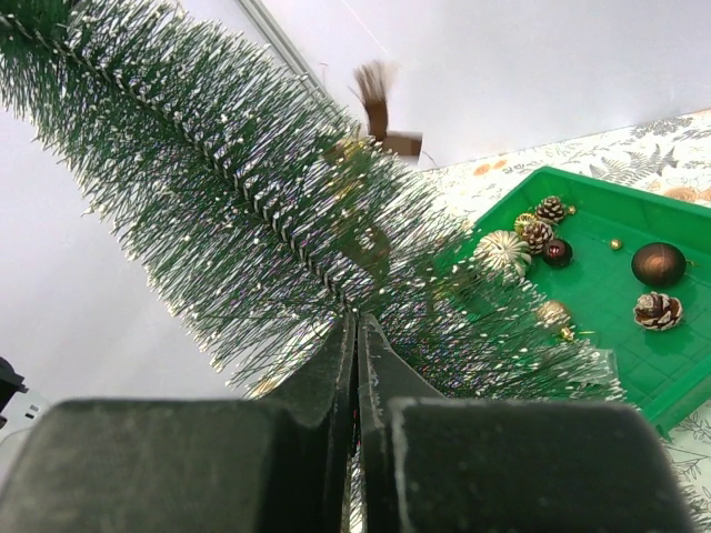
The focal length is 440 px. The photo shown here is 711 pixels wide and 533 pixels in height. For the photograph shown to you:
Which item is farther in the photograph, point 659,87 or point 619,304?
point 659,87

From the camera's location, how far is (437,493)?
2.9 centimetres

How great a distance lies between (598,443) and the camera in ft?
0.102

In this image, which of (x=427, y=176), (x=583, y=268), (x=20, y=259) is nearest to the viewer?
(x=583, y=268)

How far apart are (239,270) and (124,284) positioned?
28.24 inches

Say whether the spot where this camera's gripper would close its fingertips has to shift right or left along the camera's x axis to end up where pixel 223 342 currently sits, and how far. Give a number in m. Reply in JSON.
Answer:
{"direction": "left", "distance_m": 0.049}

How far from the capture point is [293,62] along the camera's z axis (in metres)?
0.941

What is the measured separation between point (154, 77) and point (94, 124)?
28 mm

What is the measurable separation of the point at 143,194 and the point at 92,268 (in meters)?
0.695

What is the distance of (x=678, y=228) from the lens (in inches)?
18.30

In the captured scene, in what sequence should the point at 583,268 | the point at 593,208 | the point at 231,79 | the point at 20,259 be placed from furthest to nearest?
the point at 20,259 > the point at 593,208 > the point at 583,268 > the point at 231,79

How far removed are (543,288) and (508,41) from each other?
0.399m

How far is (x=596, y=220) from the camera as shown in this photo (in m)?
0.583

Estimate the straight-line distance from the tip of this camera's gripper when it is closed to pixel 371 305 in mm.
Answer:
13

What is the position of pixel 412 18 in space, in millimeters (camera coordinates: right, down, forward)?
(89, -428, 731)

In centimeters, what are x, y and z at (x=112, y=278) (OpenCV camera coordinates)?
(-43.5, 1.2, 76.0)

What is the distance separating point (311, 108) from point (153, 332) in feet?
2.491

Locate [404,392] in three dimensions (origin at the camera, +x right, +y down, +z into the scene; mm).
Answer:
(8, 23, 82)

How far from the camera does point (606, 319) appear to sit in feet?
1.565

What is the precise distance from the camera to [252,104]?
0.157 metres

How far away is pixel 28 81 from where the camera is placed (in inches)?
6.08

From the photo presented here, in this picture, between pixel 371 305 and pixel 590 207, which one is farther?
pixel 590 207

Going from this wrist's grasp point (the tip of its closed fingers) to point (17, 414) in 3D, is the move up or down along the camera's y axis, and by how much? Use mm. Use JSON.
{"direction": "down", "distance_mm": 123}

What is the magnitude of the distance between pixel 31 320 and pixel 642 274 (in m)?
0.861

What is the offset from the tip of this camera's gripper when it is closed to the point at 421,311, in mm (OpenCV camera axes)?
(24, -5, 9)

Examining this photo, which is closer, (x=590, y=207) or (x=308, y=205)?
(x=308, y=205)

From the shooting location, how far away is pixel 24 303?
2.247 ft
